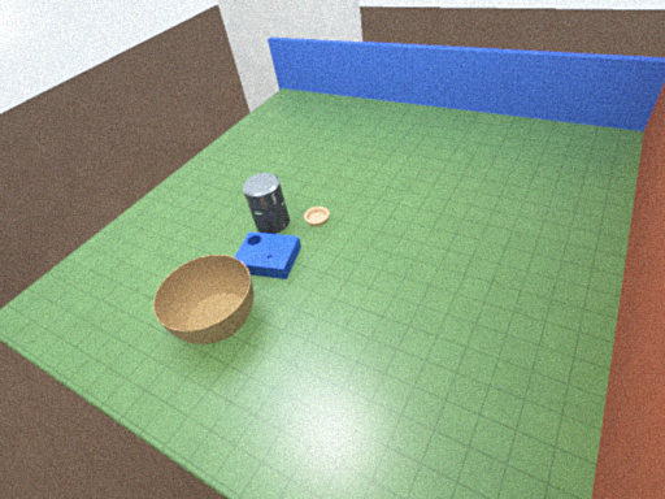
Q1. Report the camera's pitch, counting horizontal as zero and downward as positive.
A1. 44 degrees

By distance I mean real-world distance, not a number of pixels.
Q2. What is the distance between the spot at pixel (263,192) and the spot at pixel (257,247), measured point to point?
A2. 106 mm

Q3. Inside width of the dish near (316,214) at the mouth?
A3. 43 mm

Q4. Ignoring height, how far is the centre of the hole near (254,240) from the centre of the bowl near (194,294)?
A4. 172 mm

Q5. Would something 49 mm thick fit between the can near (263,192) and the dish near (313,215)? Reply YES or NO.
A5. NO

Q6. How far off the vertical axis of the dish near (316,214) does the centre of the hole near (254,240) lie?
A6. 142 mm

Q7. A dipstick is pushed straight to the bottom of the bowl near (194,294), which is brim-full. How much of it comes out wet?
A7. 73 mm

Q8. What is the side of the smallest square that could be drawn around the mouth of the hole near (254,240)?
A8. 29 mm

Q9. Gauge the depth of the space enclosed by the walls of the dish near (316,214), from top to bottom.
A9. 10 mm

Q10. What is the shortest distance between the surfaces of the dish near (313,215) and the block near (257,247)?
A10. 58 mm

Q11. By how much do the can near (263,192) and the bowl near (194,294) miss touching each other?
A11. 136 mm

